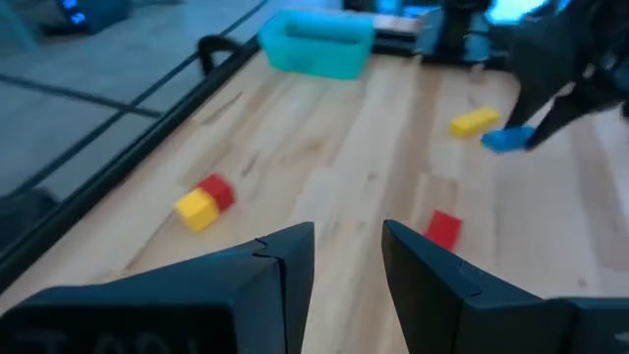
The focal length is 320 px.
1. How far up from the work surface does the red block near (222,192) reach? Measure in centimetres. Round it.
Its top is 3 cm up.
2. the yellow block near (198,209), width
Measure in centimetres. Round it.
I'd say 4 cm.
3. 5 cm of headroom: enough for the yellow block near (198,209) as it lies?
Yes
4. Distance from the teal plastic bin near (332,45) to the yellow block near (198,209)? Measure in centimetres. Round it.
Looks like 35 cm.
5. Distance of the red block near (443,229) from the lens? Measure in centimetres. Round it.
Roughly 33 cm from the viewpoint.
